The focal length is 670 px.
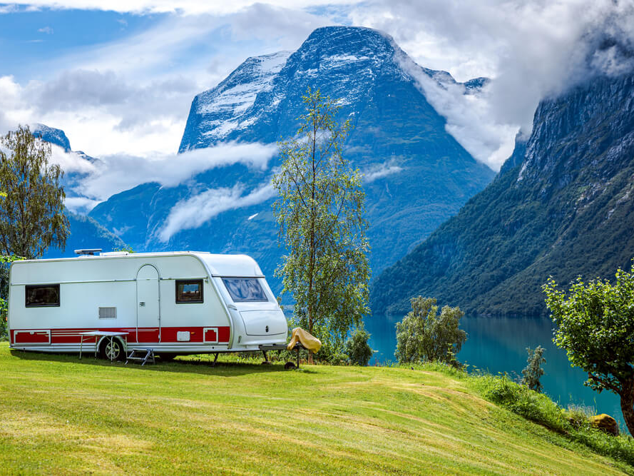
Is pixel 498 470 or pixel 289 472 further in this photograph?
pixel 498 470

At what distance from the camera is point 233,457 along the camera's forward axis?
26.8ft

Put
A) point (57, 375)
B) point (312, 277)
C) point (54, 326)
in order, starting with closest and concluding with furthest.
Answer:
point (57, 375) → point (54, 326) → point (312, 277)

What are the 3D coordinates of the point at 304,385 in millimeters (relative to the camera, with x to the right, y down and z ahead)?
(-301, 3640, 16529)

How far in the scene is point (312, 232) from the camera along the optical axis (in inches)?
1094

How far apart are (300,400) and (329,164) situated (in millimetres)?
16632

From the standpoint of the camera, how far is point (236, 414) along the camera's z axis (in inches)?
433

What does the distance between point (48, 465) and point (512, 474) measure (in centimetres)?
695

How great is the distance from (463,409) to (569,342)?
185 inches

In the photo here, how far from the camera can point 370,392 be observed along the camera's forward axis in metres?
15.9

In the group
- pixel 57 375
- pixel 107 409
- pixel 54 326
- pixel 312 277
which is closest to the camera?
pixel 107 409

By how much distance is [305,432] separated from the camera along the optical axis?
1026 centimetres

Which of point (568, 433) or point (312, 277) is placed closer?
point (568, 433)

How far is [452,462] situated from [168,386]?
6.75 meters

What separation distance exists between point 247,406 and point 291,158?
1755 cm

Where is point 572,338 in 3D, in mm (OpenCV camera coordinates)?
(7150, 2816, 18785)

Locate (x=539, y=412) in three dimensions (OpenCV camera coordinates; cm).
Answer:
(584, 457, 1760)

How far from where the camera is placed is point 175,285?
60.6ft

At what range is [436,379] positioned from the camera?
769 inches

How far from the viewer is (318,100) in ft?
97.9

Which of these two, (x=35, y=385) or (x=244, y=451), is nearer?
(x=244, y=451)

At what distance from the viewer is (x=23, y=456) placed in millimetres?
7181

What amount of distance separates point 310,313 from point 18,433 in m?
20.3
